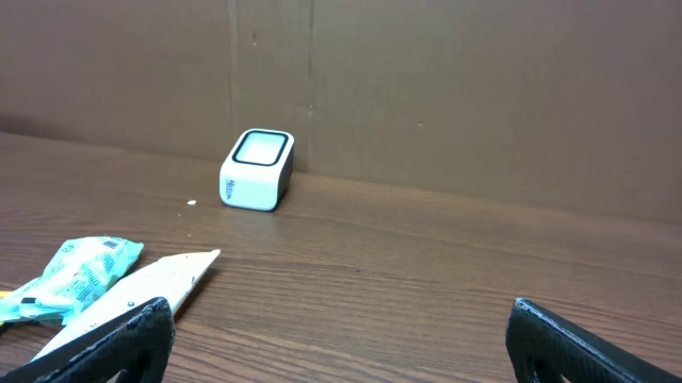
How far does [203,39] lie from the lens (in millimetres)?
604

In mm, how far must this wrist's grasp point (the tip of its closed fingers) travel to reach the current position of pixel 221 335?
257

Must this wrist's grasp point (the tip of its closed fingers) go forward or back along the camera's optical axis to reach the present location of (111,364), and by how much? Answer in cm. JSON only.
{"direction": "back", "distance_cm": 2.5}

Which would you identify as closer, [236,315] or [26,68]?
[236,315]

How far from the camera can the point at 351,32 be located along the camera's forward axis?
1.823 feet

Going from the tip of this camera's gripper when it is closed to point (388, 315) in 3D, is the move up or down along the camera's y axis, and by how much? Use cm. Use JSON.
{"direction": "down", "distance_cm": 9.1}

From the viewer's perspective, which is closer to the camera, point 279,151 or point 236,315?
point 236,315

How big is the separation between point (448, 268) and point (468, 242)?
0.077 metres

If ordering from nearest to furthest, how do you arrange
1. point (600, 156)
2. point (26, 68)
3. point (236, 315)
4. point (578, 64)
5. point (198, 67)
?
point (236, 315) < point (578, 64) < point (600, 156) < point (198, 67) < point (26, 68)

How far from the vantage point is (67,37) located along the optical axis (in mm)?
651

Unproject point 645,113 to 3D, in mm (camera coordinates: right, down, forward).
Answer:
(471, -118, 524)

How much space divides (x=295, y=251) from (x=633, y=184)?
0.564 m

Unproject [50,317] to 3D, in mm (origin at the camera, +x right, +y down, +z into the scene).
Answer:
(-244, 108, 291)

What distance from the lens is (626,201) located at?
0.578 meters

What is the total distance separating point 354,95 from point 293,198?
0.674 feet

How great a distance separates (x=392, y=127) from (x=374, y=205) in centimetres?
14.6

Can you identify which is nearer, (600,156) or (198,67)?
(600,156)

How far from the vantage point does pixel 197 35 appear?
0.604 metres

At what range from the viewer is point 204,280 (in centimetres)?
37.2

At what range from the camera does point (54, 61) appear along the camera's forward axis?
676 millimetres

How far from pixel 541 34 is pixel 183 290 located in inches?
22.98

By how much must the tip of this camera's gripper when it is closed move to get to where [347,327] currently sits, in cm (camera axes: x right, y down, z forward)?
(1.0, 9.6, 23.4)

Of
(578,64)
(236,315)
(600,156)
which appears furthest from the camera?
(600,156)

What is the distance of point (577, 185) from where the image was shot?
1.912ft

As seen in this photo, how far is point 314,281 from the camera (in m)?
0.385

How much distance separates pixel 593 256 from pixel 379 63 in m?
0.422

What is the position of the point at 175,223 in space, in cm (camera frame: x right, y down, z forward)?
(-22.1, 4.6, 46.9)
